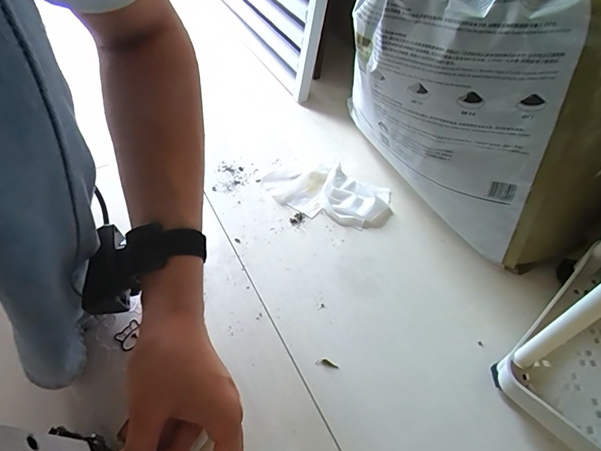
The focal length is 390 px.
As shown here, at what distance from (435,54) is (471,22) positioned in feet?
0.126

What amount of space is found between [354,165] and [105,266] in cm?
38.0

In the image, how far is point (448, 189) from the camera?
1.463 feet

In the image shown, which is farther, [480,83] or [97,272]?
[480,83]

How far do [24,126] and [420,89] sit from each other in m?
0.336

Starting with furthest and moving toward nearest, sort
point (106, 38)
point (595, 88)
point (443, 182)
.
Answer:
point (443, 182), point (595, 88), point (106, 38)

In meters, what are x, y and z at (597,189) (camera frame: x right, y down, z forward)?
(0.312, -0.037, 0.407)

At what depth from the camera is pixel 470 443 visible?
368mm

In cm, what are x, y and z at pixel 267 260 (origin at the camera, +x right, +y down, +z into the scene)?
(-4.3, 4.5, 49.8)

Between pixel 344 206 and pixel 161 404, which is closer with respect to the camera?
pixel 161 404

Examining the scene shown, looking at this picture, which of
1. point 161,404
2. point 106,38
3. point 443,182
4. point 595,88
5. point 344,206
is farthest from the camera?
point 344,206

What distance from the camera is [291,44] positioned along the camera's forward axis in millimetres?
655

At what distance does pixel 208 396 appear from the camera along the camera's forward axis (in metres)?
0.264

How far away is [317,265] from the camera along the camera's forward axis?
19.29 inches

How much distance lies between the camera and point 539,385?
1.176 ft

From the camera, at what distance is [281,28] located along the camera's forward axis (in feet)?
2.197

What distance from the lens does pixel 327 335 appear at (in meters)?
0.434

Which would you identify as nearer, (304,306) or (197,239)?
(197,239)

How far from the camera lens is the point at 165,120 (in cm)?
30.4

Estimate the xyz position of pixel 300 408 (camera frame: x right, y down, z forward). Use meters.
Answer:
(0.000, 0.185, 0.389)

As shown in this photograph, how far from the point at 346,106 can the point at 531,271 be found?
0.401 meters

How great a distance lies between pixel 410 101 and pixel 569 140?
150mm

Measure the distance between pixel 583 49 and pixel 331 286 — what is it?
332 mm
